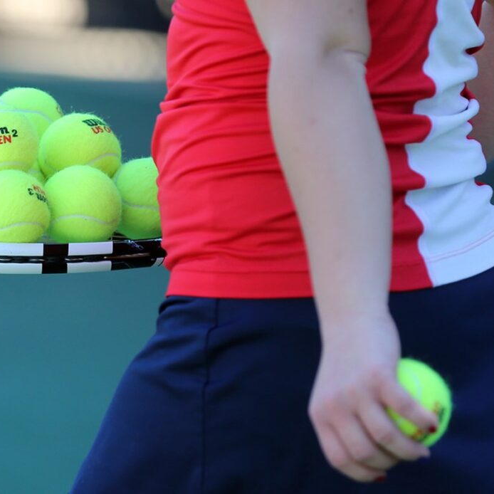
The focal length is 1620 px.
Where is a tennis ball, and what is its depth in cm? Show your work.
Pixel: (425, 397)
Edge pixels: (416, 360), (432, 443)
Size in the image = sqrt((432 - 416)^2 + (443 - 360)^2) = 85 px
True size ≈ 6.6 cm
Distance from the camera = focal length * true size / size in the image = 1620 * 6.6 / 85 = 125.8 cm
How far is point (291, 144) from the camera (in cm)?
121.8
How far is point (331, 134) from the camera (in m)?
1.207
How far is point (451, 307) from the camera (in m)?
1.406
